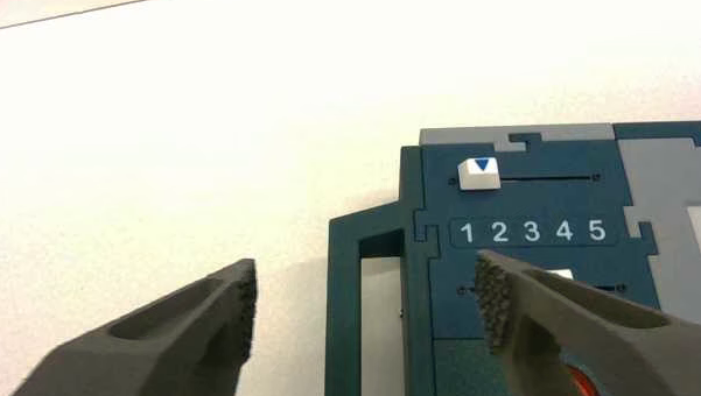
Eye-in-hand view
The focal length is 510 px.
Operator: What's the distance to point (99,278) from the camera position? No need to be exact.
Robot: Approx. 33 cm.
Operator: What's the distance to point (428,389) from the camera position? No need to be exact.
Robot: Approx. 21 cm.
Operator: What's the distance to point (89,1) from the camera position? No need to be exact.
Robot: Approx. 43 cm.
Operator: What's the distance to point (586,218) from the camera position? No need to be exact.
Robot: Approx. 24 cm.
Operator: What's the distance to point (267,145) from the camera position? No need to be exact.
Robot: Approx. 37 cm.
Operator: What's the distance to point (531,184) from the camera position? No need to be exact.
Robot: Approx. 25 cm.
